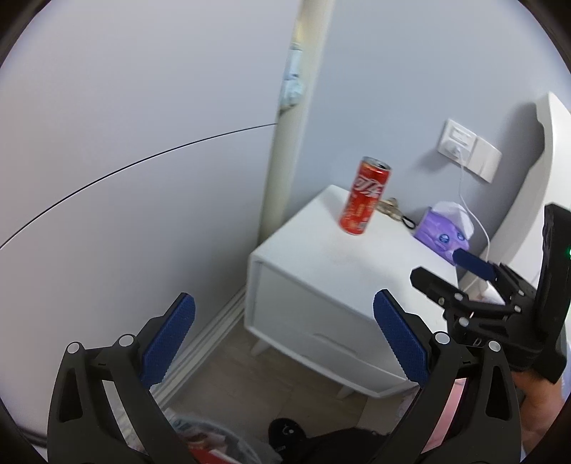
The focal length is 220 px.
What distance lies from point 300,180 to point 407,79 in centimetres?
40.9

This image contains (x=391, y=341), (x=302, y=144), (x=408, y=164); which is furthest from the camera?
(x=302, y=144)

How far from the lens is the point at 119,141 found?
185 millimetres

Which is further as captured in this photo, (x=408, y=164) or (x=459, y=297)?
(x=408, y=164)

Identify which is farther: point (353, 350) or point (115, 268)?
point (353, 350)

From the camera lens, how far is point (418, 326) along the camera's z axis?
7.0cm

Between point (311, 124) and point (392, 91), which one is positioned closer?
point (392, 91)

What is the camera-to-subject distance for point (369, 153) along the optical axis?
0.490 metres

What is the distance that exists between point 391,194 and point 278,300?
0.389 m

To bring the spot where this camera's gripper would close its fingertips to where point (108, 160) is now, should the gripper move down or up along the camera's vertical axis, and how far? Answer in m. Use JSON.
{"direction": "up", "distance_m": 0.117}

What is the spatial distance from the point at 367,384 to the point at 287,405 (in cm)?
33.2

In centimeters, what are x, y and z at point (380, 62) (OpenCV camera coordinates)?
(22.4, -38.6, 35.1)

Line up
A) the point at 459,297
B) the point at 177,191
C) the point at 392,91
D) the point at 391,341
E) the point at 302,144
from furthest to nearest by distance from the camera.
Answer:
the point at 302,144
the point at 392,91
the point at 177,191
the point at 459,297
the point at 391,341

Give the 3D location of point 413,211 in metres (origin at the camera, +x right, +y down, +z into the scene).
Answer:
(0.346, -0.055, 0.504)

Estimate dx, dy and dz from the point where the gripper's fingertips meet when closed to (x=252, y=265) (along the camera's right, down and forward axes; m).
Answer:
(-0.048, 0.020, 0.222)

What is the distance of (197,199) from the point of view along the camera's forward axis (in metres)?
0.367

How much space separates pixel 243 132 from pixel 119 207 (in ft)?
0.881

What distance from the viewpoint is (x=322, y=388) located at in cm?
61.7

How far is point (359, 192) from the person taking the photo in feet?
1.190

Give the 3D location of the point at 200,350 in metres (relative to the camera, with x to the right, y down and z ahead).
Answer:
(-0.259, 0.375, 0.584)

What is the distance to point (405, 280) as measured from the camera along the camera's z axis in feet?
1.127

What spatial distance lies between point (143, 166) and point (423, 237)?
55.0 centimetres

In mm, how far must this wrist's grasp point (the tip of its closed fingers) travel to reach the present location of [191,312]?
56

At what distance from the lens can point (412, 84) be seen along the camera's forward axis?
347 millimetres

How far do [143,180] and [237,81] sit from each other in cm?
22.5

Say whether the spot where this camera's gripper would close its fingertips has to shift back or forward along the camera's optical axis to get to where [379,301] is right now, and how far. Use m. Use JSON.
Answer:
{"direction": "back", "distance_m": 0.034}
